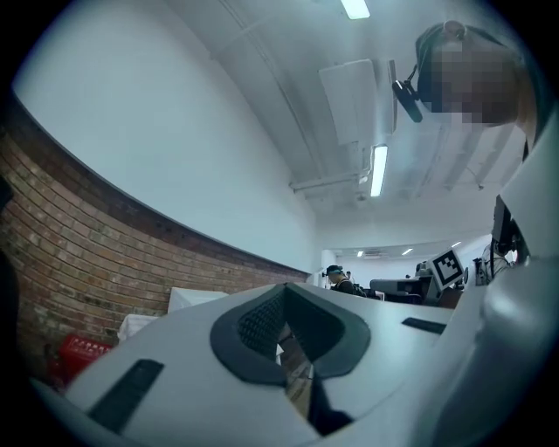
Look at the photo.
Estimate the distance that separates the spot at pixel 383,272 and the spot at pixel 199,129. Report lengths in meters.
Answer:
5.48m
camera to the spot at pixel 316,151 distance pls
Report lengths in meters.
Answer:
2.27m
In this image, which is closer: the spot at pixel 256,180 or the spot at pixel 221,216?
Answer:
The spot at pixel 221,216
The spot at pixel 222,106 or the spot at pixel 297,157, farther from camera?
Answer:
The spot at pixel 297,157
